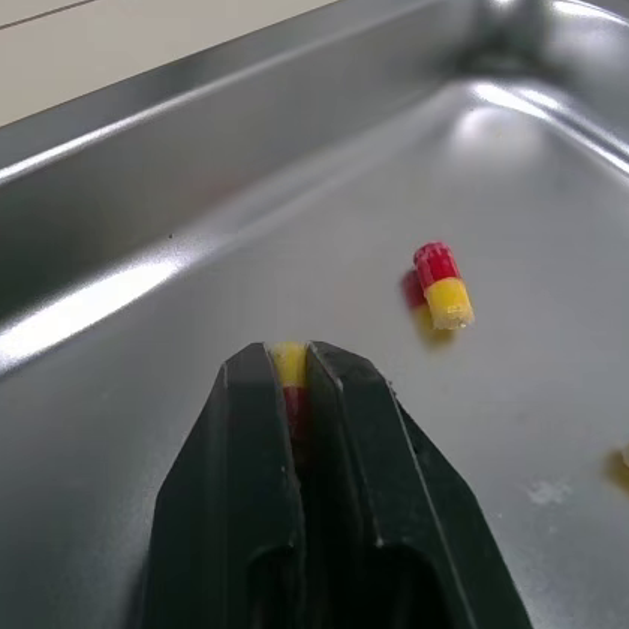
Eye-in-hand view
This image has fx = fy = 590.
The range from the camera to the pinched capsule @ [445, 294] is 11.3 cm.
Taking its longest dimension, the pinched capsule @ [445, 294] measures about 1.8 cm.
